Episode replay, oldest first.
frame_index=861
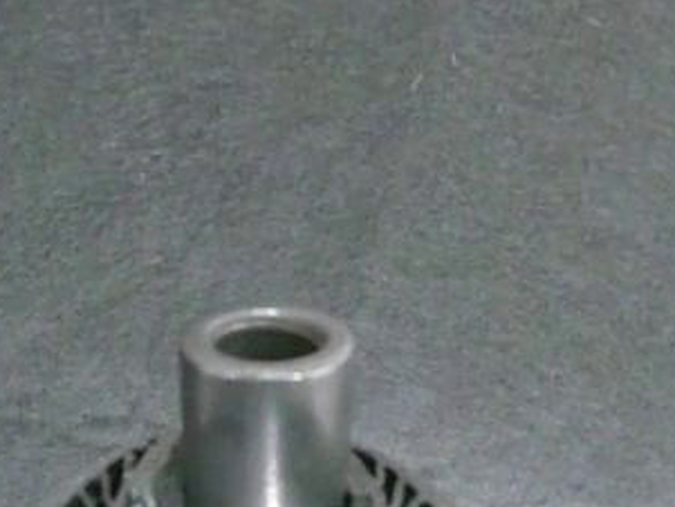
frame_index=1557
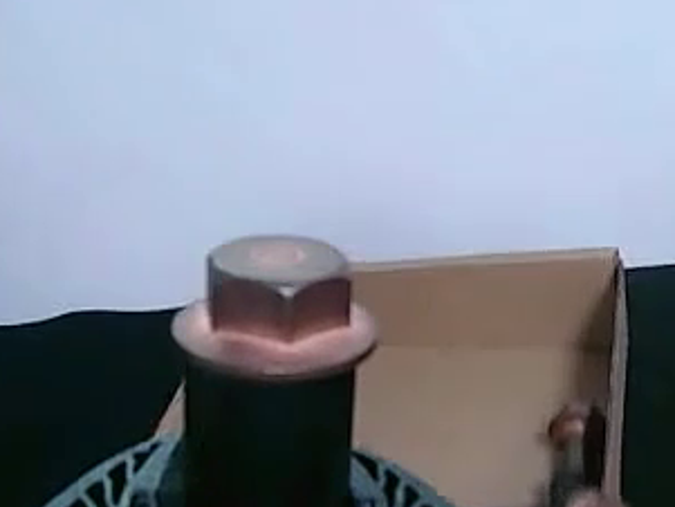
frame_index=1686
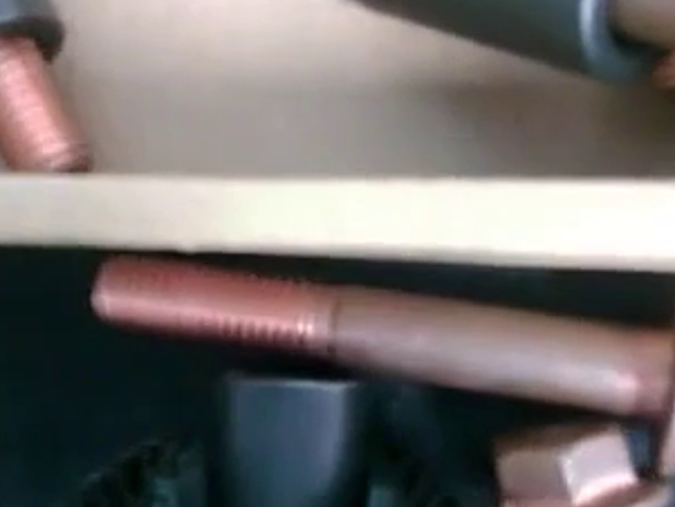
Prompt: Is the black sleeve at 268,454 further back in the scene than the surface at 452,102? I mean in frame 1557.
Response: no

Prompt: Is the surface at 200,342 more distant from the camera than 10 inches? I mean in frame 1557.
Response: no

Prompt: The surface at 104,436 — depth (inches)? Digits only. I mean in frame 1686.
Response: 4.7

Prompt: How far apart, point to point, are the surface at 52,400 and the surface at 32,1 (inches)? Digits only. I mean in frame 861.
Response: 4.0

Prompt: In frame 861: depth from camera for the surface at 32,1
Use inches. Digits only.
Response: 10.2

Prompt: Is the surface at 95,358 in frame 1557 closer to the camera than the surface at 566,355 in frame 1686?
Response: no

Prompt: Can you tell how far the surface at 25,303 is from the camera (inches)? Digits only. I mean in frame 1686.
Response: 4.7

